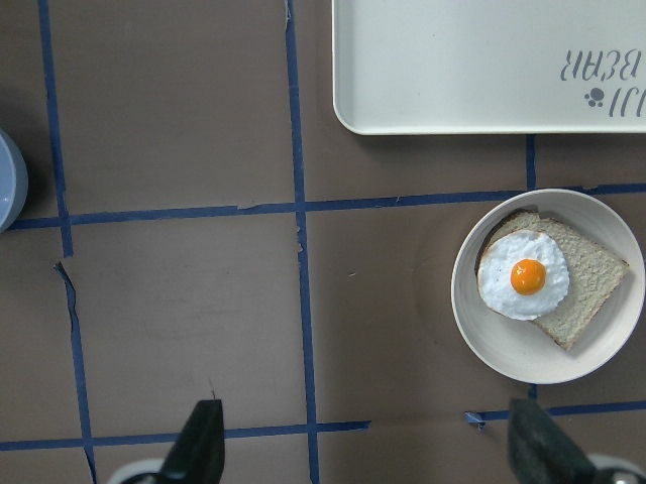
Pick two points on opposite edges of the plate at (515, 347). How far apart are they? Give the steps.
True size: about 19.5 cm
Edges: (478, 356), (618, 216)
Size in pixels = sqrt((618 - 478)^2 + (356 - 216)^2) = 198 px
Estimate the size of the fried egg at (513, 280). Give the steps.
True size: about 9.1 cm
Edges: (481, 297), (563, 256)
Size in pixels = sqrt((563 - 481)^2 + (297 - 256)^2) = 92 px
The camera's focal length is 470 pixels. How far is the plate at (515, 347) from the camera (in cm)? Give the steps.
Depth = focal length * true size / size in pixels = 470 * 19.5 / 198 = 46.3 cm
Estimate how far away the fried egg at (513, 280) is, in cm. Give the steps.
Depth = focal length * true size / size in pixels = 470 * 9.1 / 92 = 46.5 cm
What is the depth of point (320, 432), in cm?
50.5
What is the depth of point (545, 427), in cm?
12.5
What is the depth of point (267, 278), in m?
0.489
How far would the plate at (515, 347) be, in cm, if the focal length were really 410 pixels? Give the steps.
Depth = focal length * true size / size in pixels = 410 * 19.5 / 198 = 40.4 cm
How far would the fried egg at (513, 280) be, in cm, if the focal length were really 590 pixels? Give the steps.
Depth = focal length * true size / size in pixels = 590 * 9.1 / 92 = 58.4 cm
